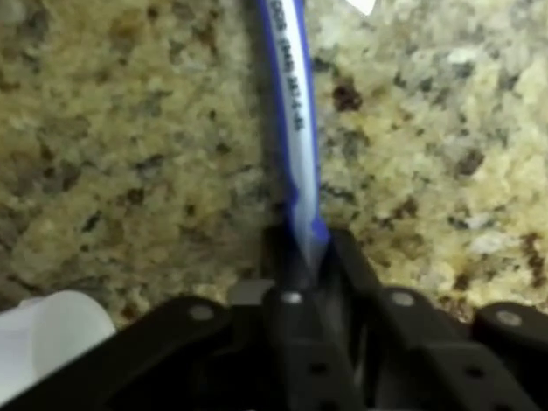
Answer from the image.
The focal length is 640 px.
(1) Estimate, in the real 3D scene, the distance from the slim white toothbrush at [283, 38] to point [165, 40].
Solution: 27 millimeters
(2) how far is it point [32, 335] to point [357, 286]
Solution: 74 millimeters
(3) Calculate the distance from point [450, 274] to point [172, 65].
Solution: 95 millimeters
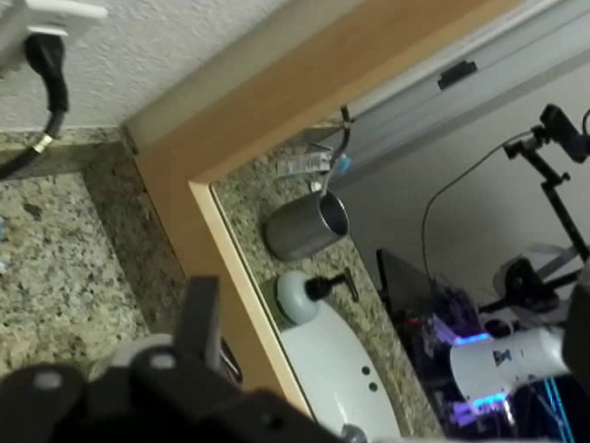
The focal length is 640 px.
(4) Estimate, in the real 3D scene, the distance from point [266, 405] to point [274, 206].
Solution: 911 millimeters
(5) how far is it point [42, 62] to point [469, 111]
Solution: 1829 millimeters
(6) Calculate the distance from point [475, 97] to point [477, 25].
Solution: 1635 millimeters
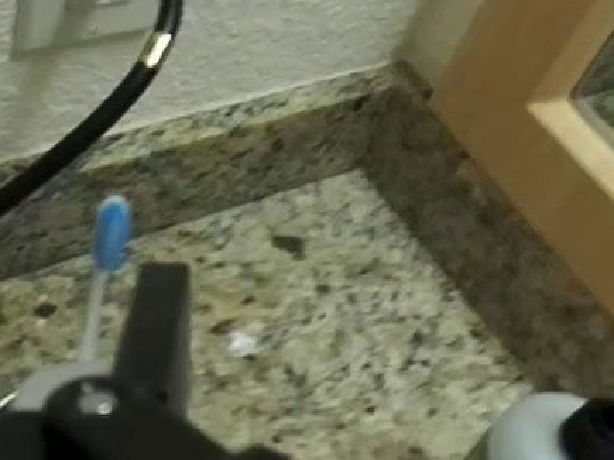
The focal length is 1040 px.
(7) Estimate, in the real 3D scene, the distance from point [283, 185] to the speckled table at [346, 323].
Solution: 98 millimeters
(8) how far is it point [421, 109] to point [249, 185]
Solution: 109 millimeters
(9) Calculate the distance from point [381, 209] to point [68, 34].
Solution: 259 millimeters
